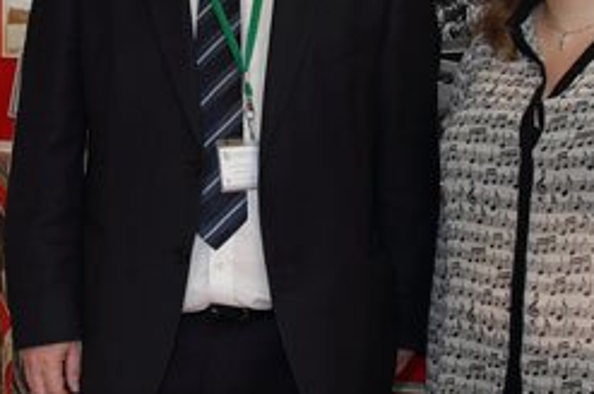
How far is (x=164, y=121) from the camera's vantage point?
1719 mm

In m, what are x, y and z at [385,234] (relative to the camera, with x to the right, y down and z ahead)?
(0.14, 0.06, 1.88)

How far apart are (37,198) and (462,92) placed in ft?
2.13

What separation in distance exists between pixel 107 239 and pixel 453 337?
518mm

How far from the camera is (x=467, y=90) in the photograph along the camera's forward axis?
176cm

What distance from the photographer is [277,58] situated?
1718mm

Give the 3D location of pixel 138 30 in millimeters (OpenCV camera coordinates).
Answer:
(-232, -244, 1738)

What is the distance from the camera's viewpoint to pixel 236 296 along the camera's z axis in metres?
1.77

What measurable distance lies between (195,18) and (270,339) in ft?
1.59

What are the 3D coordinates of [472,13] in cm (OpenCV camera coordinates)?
(32, -34, 222)

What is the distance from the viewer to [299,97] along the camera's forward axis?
5.65 feet

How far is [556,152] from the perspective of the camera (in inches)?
62.5

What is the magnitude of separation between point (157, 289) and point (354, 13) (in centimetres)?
50

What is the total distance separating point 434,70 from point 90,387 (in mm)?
714

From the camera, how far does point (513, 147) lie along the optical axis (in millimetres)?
1641

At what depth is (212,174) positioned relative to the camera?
68.3 inches

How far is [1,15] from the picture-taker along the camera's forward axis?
247cm

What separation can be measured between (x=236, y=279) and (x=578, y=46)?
0.59 metres
